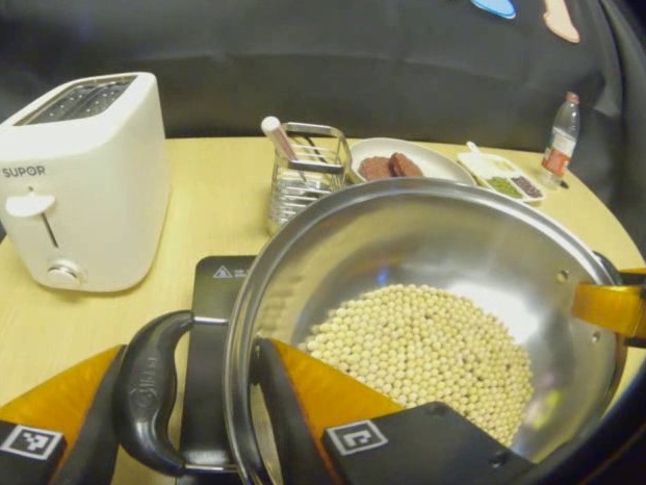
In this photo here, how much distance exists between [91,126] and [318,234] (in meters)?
0.17

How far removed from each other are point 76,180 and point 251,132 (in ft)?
1.37

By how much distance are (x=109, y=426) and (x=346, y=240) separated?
0.610 feet

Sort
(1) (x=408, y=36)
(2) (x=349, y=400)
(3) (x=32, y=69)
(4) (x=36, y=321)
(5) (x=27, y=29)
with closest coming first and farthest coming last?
(2) (x=349, y=400)
(4) (x=36, y=321)
(5) (x=27, y=29)
(3) (x=32, y=69)
(1) (x=408, y=36)

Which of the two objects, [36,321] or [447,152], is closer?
[36,321]

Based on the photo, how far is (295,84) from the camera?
50.1 centimetres

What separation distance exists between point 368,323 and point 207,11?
0.50m

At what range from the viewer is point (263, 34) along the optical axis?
1.383ft

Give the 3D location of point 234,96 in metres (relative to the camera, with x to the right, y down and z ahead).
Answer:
(-0.129, -0.271, 0.482)

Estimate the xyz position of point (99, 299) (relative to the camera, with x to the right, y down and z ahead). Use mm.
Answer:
(-204, 68, 258)

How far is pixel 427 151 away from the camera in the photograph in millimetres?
569

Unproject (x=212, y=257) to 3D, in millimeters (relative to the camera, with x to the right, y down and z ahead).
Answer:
(-88, 15, 257)

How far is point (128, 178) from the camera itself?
0.661ft

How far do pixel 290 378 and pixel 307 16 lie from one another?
0.55 m

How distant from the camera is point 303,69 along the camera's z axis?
484 mm

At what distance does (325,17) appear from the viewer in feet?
1.41

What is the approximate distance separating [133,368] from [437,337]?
20.5 centimetres

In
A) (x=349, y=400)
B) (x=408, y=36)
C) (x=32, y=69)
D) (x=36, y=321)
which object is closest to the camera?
(x=349, y=400)

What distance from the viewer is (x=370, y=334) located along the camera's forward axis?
225 millimetres

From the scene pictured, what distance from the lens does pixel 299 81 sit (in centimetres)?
49.8

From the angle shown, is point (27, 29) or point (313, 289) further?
point (27, 29)

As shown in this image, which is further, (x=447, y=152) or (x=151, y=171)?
(x=447, y=152)

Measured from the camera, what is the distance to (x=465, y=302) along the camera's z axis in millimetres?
269
